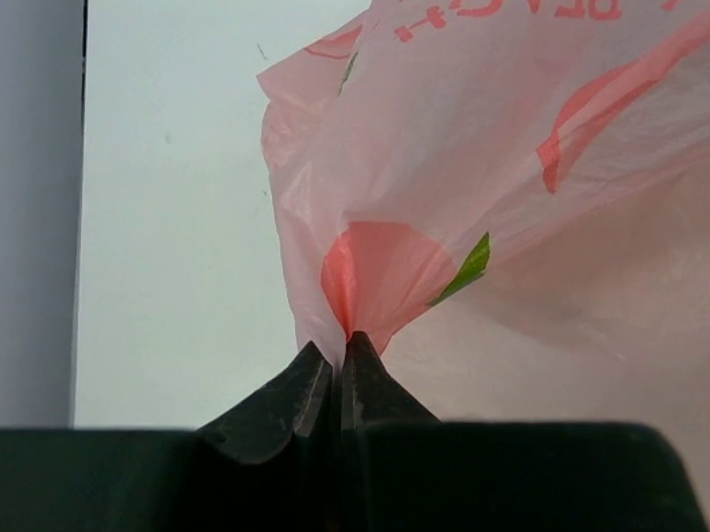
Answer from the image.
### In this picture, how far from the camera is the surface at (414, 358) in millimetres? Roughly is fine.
339

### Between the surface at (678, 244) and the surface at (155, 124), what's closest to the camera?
surface at (678, 244)

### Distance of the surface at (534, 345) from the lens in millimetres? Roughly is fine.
329

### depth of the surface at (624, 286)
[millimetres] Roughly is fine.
317

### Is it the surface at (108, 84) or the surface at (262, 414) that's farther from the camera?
surface at (108, 84)

